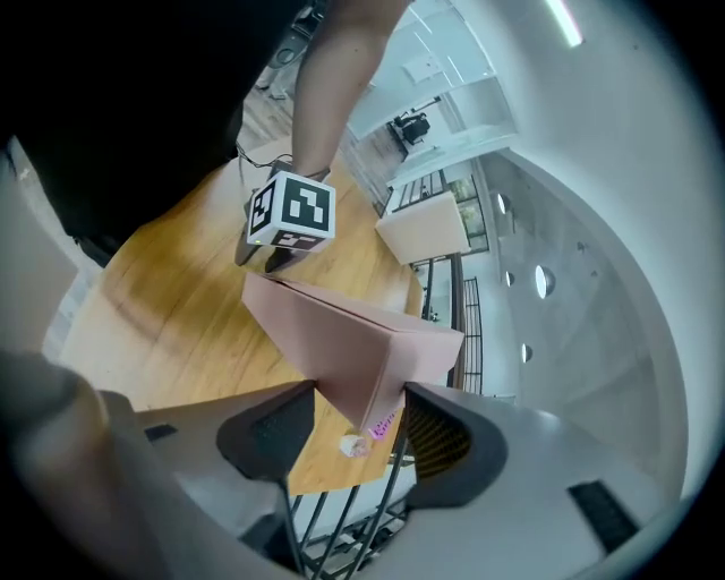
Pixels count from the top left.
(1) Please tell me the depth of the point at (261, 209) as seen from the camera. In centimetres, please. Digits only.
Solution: 15.8
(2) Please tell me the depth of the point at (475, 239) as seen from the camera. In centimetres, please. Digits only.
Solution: 631.4
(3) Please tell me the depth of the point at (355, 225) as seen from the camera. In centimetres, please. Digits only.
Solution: 57.6
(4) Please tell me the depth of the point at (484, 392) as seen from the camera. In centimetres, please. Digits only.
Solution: 484.8
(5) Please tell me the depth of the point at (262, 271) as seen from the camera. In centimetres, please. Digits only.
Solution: 33.2
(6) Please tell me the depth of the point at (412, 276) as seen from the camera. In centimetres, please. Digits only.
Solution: 91.6
